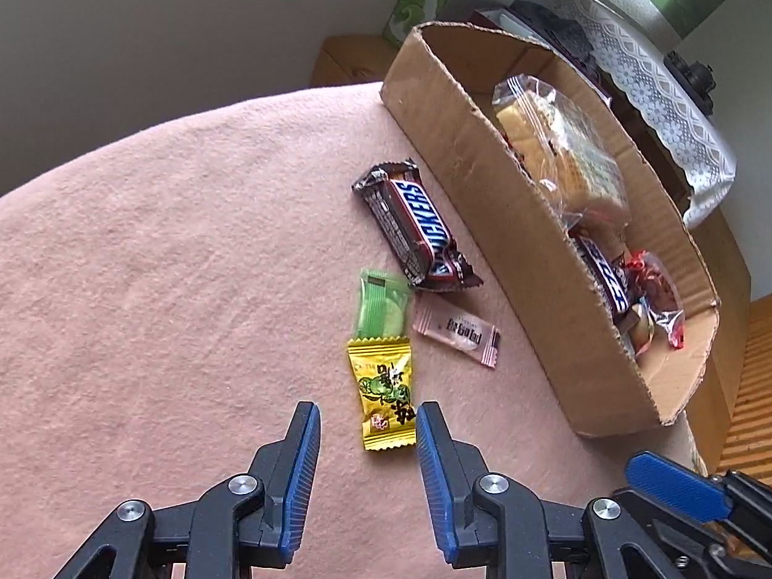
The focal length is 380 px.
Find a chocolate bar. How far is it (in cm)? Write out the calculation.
Position in the image: (415, 229)
Edge pixels: (390, 247), (442, 217)
Size in pixels = sqrt((442 - 390)**2 + (247 - 217)**2) = 60 px
Physical size ~ 3.0 cm
Distance from the camera = focal length * physical size / size in pixels = 380 * 3.0 / 60 = 19.0 cm
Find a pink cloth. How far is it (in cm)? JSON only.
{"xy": [98, 306], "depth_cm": 13.2}
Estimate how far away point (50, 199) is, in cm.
13.4
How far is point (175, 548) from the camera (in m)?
0.06
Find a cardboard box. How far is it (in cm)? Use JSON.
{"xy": [504, 195], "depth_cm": 16.6}
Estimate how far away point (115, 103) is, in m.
0.47
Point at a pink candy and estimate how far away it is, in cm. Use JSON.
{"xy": [456, 330], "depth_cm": 18.4}
